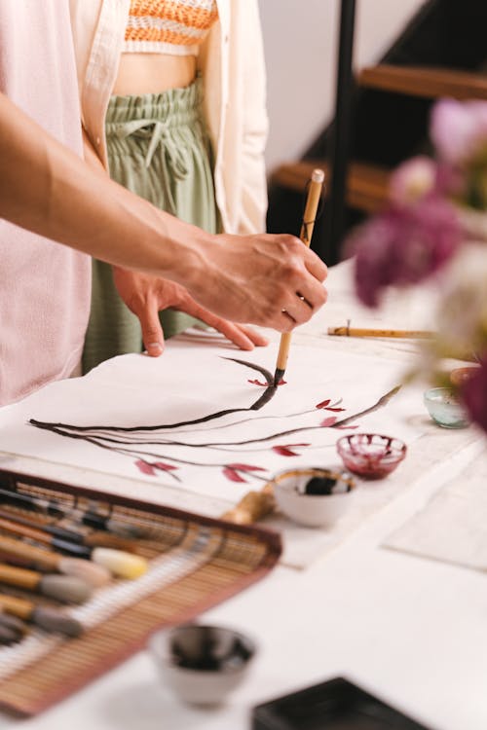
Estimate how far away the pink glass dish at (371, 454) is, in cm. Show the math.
Edge pixels: (335, 446), (405, 457)
True size parallel to the image plane ≈ 7.1 cm
Size in pixels = √((405 - 335)² + (457 - 446)²) = 71 px
Focal length ≈ 1950 px
Distance = focal length · true size / size in pixels = 1950 · 7.1 / 71 = 195.0 cm
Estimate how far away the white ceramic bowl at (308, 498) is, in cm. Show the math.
Edge pixels: (271, 486), (355, 486)
True size parallel to the image plane ≈ 8.0 cm
Size in pixels = 355 - 271 = 84 px
Distance = focal length · true size / size in pixels = 1950 · 8.0 / 84 = 185.7 cm
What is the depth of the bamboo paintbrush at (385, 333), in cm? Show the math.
Edge pixels: (327, 330), (429, 336)
True size parallel to the image plane ≈ 13.2 cm
Size in pixels = √((429 - 327)² + (336 - 330)²) = 102 px
Distance = focal length · true size / size in pixels = 1950 · 13.2 / 102 = 252.4 cm
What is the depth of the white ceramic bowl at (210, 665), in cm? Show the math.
Edge pixels: (150, 651), (256, 651)
True size parallel to the image plane ≈ 8.7 cm
Size in pixels = 256 - 150 = 106 px
Distance = focal length · true size / size in pixels = 1950 · 8.7 / 106 = 160.0 cm
